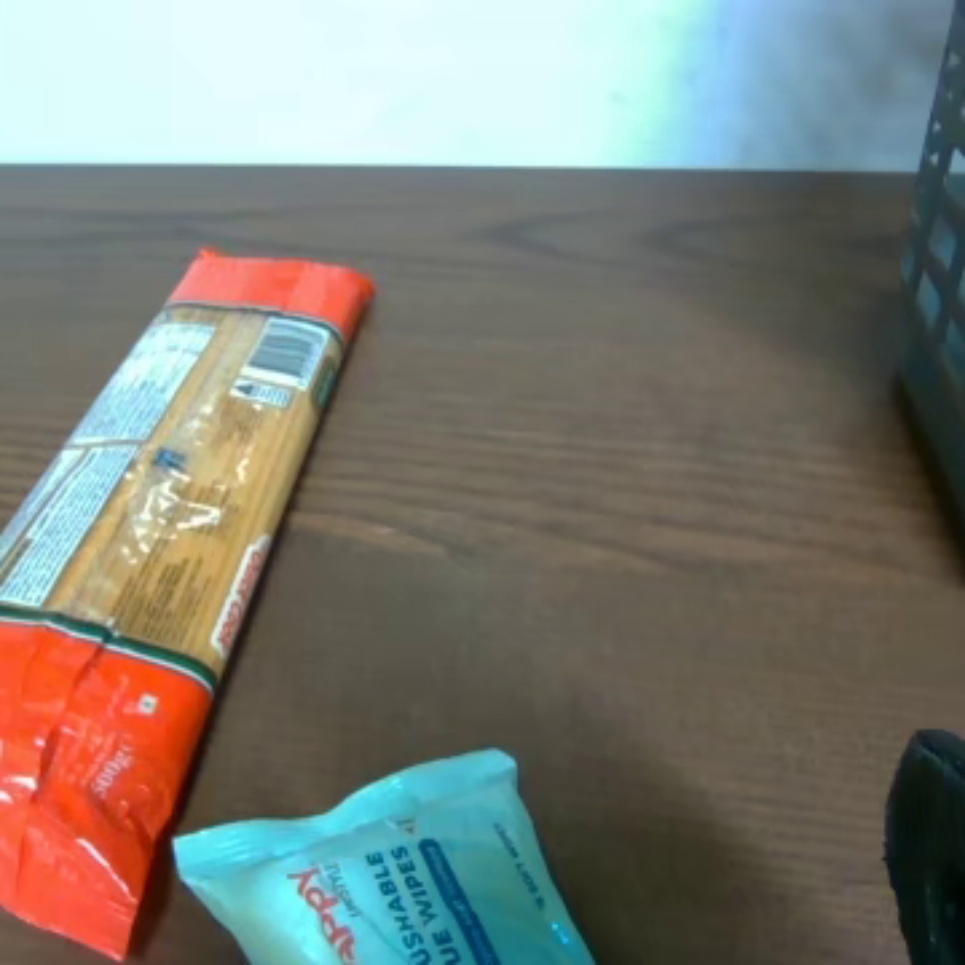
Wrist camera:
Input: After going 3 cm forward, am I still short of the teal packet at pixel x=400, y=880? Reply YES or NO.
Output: YES
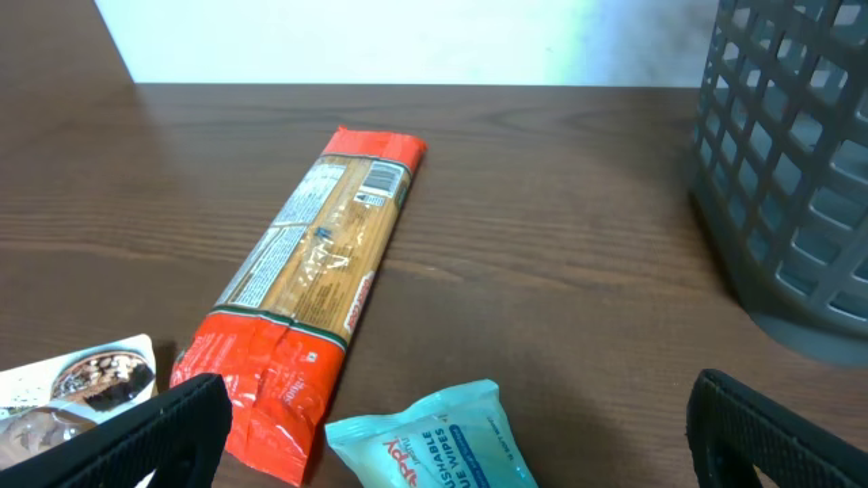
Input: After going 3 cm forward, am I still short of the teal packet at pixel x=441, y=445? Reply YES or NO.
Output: YES
